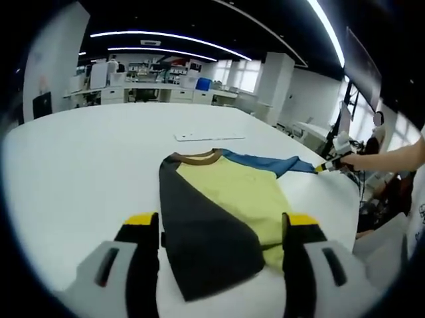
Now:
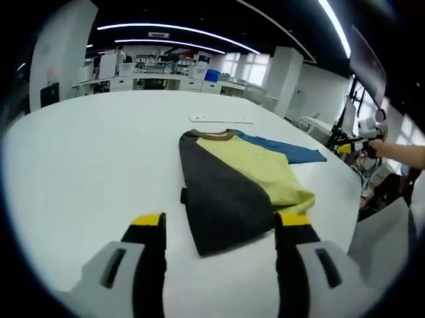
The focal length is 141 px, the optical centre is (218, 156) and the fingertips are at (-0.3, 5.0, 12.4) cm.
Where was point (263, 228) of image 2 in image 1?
[250, 271]
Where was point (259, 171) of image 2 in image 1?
[247, 201]
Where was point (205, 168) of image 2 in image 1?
[184, 206]
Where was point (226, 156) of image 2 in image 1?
[209, 186]
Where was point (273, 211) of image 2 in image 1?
[262, 251]
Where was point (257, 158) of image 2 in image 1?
[247, 180]
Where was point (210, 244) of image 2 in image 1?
[195, 287]
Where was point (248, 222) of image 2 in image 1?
[235, 259]
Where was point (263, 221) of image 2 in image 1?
[251, 261]
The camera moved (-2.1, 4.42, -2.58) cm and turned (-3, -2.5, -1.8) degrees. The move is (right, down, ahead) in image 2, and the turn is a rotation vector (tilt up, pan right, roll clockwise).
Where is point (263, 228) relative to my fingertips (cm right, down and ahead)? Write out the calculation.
Match in image 1: (250, 271)
Lens distortion: too large to triangulate
Estimated depth ≈ 16.7 cm
Right of the camera ≈ 6.1 cm
Down from the camera ≈ 10.0 cm
From the fingertips = (right, down, depth) - fingertips = (6.1, 10.0, 16.7) - (-0.3, 5.0, 12.4) = (6.4, 5.0, 4.3) cm
If I closed now, would that point be between the fingertips? no
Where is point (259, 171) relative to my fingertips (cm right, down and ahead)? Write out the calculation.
Match in image 1: (247, 201)
Lens distortion: too large to triangulate
Estimated depth ≈ 28.6 cm
Right of the camera ≈ 8.5 cm
Down from the camera ≈ 3.2 cm
From the fingertips = (right, down, depth) - fingertips = (8.5, 3.2, 28.6) - (-0.3, 5.0, 12.4) = (8.8, -1.8, 16.2) cm
If I closed now, would that point be between the fingertips? no
